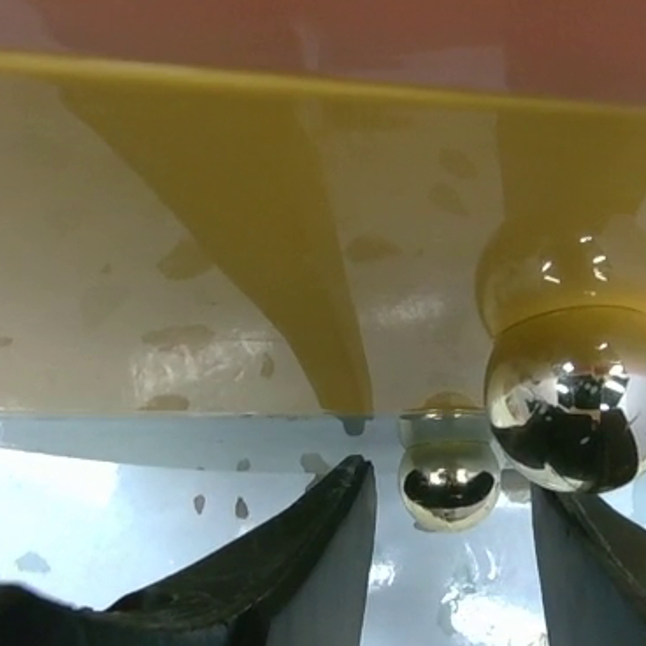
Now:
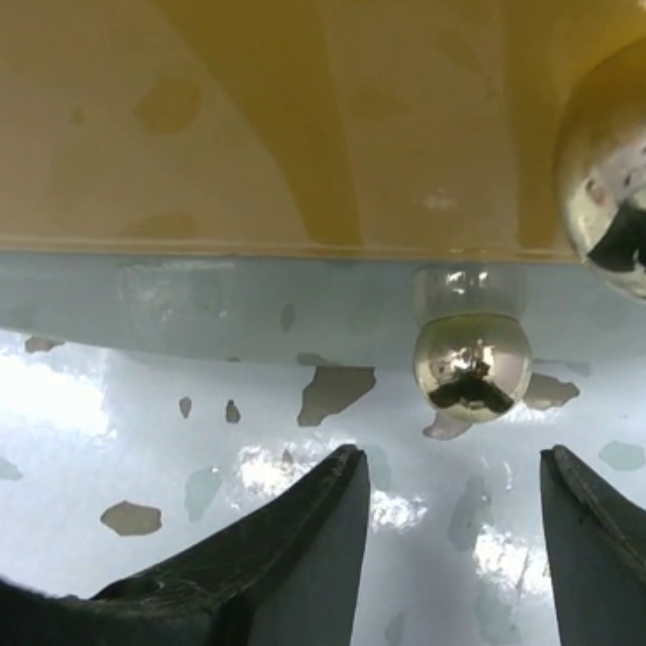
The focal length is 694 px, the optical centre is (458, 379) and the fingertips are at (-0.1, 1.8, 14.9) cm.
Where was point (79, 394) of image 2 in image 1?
[104, 499]
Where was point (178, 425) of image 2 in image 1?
[192, 520]
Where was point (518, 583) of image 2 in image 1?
out of view
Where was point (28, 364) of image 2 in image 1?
[59, 472]
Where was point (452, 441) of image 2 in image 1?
[439, 533]
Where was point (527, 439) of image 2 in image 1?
[508, 530]
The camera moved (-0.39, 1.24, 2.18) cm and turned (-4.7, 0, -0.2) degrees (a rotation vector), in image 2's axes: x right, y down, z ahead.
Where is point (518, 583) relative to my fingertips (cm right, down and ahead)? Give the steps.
Same point in image 1: out of view, so can't triangulate
Depth by eye: about 18.6 cm
Right of the camera = (x - centre x) * depth / focal length = (518 - 458) * 18.6 / 694 = 1.6 cm
Down from the camera = (y - centre y) * depth / focal length = (583 - 379) * 18.6 / 694 = 5.5 cm
From the fingertips = (right, down, depth) - fingertips = (1.6, 5.5, 18.6) - (-0.1, 1.8, 14.9) = (1.7, 3.7, 3.7) cm
If I closed now, would that point be between the fingertips? no
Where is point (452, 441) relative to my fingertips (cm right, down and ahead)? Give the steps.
Same point in image 1: (439, 533)
Lens distortion: small
Without the rotation = (439, 533) rotated by (4.7, 0, 0.2) degrees = (439, 474)
Parallax in y = 474 - 441 = 33 px
Pixels from centre = 474 - 379 = 95 px
Depth = (focal length * move down - pixels from centre * move ahead) / parallax = (694 * 1.24 - 95 * 2.18) / 33 = (860.56 - 207.1) / 33 = 653.46 / 33 = 19.8 cm
Right of the camera = (x - centre x) * depth / focal length = (452 - 458) * 19.8 / 694 = -0.2 cm
Down from the camera = (y - centre y) * depth / focal length = (441 - 379) * 19.8 / 694 = 1.8 cm
From the fingertips = (right, down, depth) - fingertips = (-0.2, 1.8, 19.8) - (-0.1, 1.8, 14.9) = (-0.1, 0.0, 4.9) cm
If I closed now, would that point be between the fingertips? no
